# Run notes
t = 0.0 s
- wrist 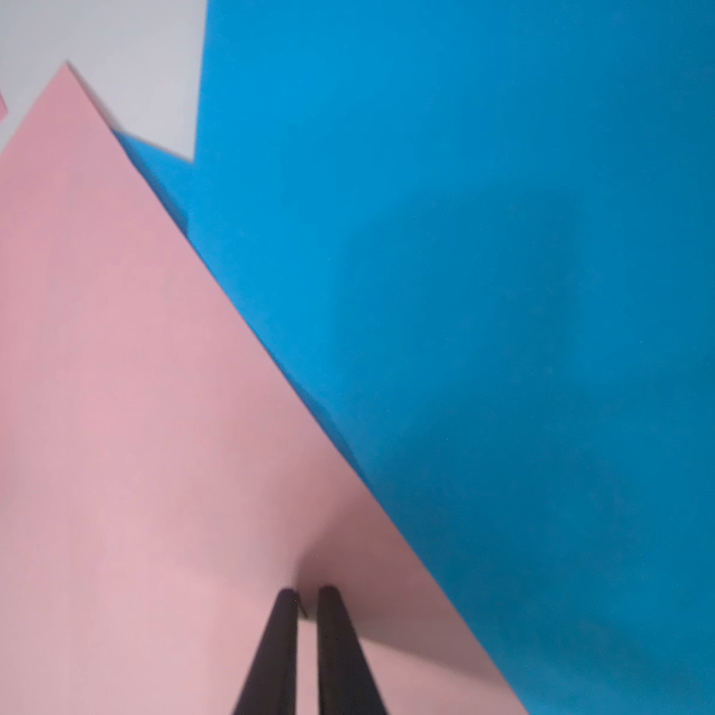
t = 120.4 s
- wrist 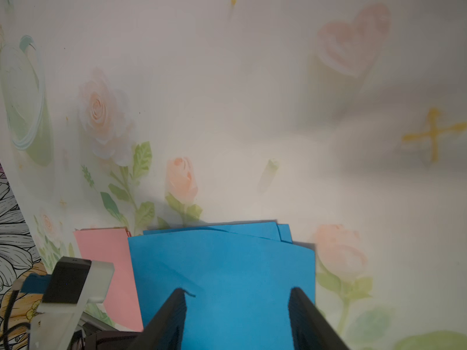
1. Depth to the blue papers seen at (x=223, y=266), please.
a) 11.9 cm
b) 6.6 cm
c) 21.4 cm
c) 21.4 cm
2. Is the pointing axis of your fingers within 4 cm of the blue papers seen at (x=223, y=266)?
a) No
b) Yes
a) No
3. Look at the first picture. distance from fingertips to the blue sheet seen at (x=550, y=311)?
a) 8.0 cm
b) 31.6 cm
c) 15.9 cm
a) 8.0 cm
